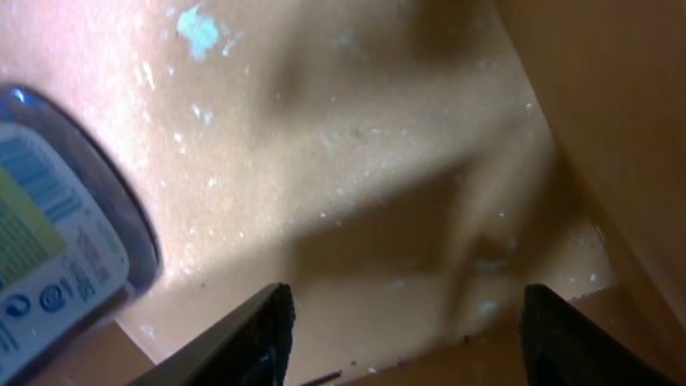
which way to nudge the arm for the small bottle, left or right left
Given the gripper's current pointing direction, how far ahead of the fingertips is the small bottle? about 28 mm
